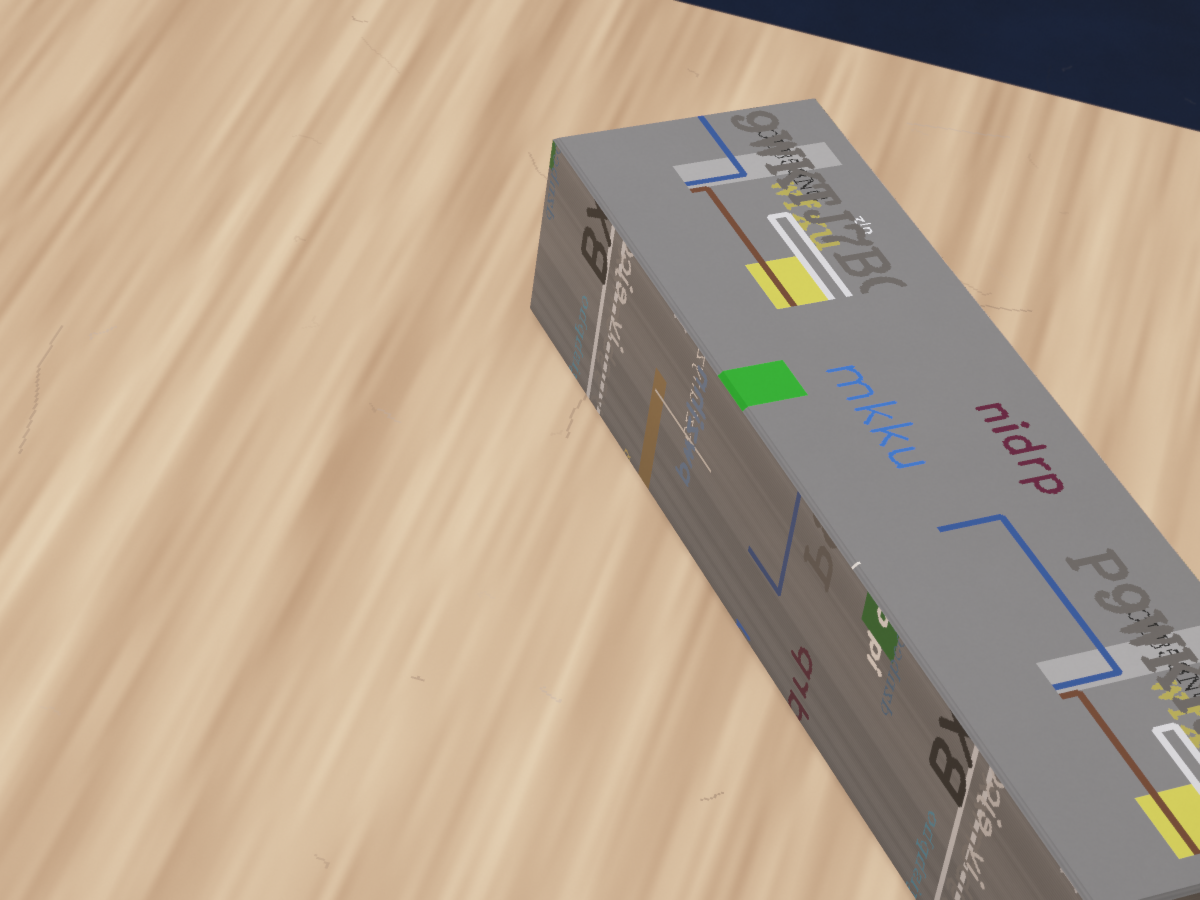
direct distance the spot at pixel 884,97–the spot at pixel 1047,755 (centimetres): 21.6
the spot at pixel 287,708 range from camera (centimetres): 52.7
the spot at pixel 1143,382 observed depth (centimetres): 61.4
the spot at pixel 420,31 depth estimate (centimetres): 67.1
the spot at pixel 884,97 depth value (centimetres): 67.2
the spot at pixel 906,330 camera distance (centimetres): 55.5
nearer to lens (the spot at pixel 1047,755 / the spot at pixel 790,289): spot at pixel 1047,755
